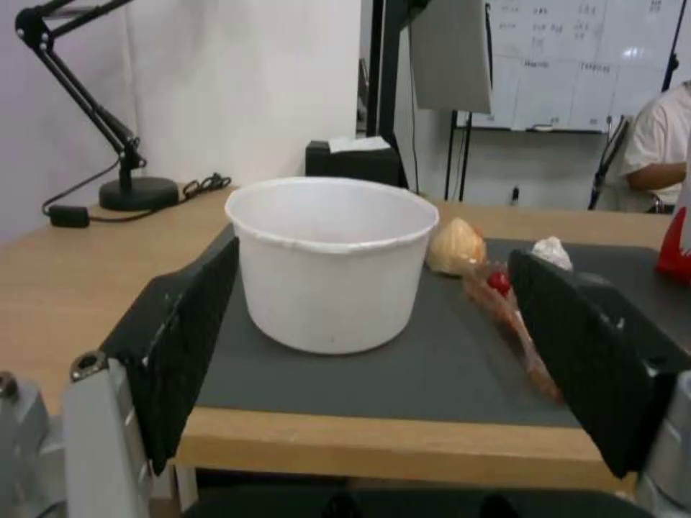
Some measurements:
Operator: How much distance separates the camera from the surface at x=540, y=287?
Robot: roughly 4 inches
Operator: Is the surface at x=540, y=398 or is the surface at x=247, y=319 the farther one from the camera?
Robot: the surface at x=247, y=319
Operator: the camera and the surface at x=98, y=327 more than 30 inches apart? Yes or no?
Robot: no
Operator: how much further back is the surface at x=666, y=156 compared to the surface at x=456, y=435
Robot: roughly 59 inches
